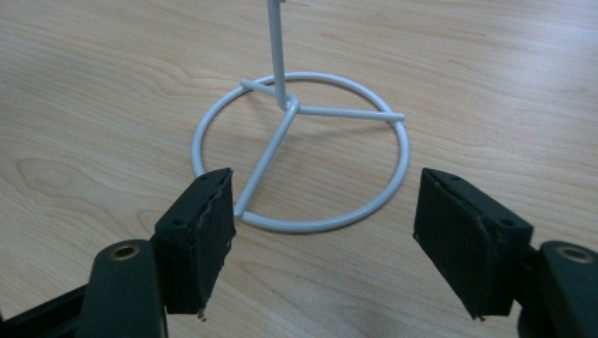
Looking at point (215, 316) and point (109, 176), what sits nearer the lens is point (215, 316).
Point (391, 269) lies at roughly 0.14 meters from the camera.
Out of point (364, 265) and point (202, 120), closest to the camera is point (364, 265).
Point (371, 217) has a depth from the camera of 0.16 meters.
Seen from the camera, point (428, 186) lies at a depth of 0.10 meters.
